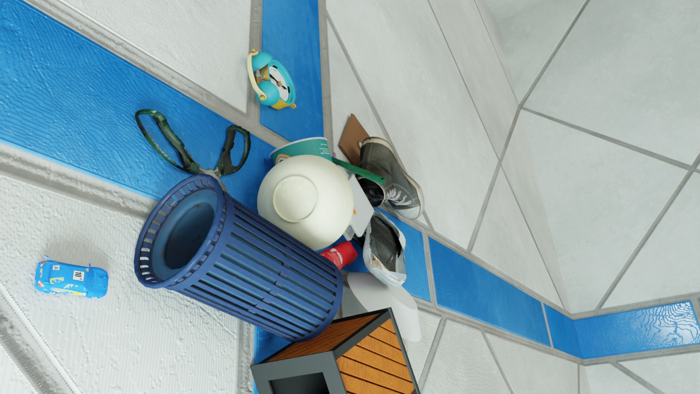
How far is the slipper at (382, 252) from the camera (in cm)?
96.5
